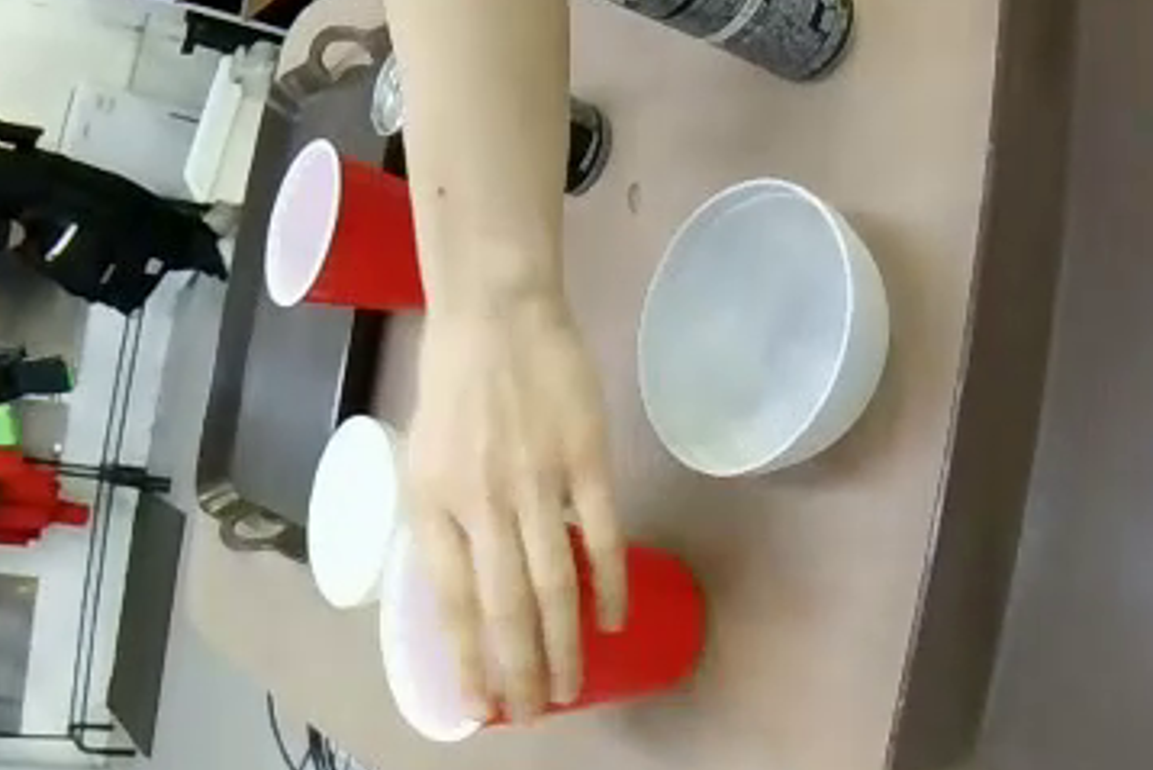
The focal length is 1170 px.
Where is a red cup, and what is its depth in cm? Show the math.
Pixel: (343, 246)
Endpoints: (342, 305), (351, 163)
Apparent span = √((351 - 342)² + (305 - 163)²) = 142 px
Actual span ≈ 7.8 cm
Depth = focal length · actual span / apparent span = 1170 · 7.8 / 142 = 64.3 cm
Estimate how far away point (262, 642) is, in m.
0.886
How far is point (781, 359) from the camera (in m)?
0.465
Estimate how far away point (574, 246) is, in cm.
60.1
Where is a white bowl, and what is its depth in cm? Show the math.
Pixel: (764, 317)
Endpoints: (763, 182), (763, 471)
Apparent span = 471 - 182 = 289 px
Actual span ≈ 11.2 cm
Depth = focal length · actual span / apparent span = 1170 · 11.2 / 289 = 45.3 cm
